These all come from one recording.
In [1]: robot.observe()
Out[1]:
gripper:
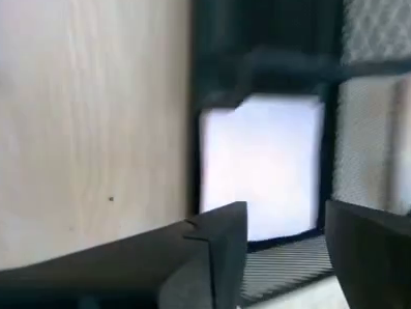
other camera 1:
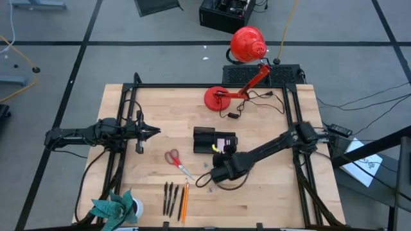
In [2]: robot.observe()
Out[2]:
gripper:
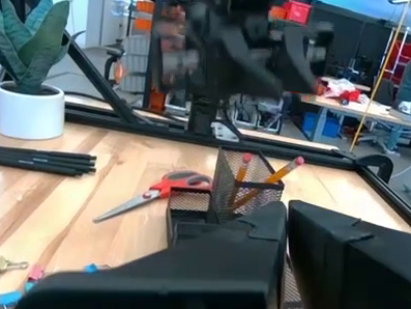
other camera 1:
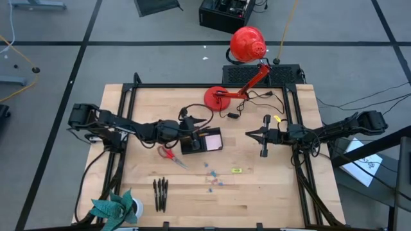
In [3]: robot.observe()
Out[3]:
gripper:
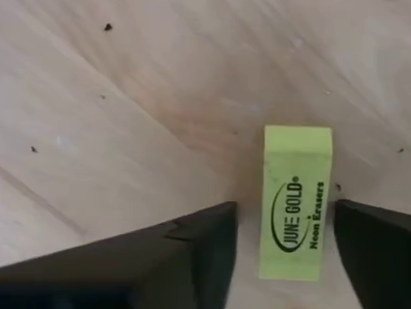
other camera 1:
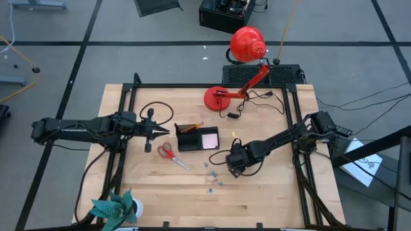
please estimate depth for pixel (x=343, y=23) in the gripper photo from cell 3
Maybe 2.8 in.
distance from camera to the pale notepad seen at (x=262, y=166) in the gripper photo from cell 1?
The camera is 8.0 in from the pale notepad seen at (x=262, y=166) in the gripper photo from cell 1.
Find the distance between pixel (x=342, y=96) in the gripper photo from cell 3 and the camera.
Somewhere near 3.0 in.
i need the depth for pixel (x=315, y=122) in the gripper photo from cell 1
I'd say 8.7 in.
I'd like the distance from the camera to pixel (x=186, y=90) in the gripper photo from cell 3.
It's 3.1 in away.
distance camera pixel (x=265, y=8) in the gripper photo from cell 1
Estimated at 7.3 in.
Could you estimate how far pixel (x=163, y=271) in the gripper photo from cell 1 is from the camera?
Looks like 1.8 in.
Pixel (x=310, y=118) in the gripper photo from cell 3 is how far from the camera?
That's 3.1 in.
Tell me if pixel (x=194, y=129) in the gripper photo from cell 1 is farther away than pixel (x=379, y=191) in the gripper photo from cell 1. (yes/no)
No
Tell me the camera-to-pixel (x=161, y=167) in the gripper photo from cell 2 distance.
Looks like 22.1 in.
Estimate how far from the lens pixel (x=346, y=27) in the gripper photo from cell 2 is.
146.2 in or so.
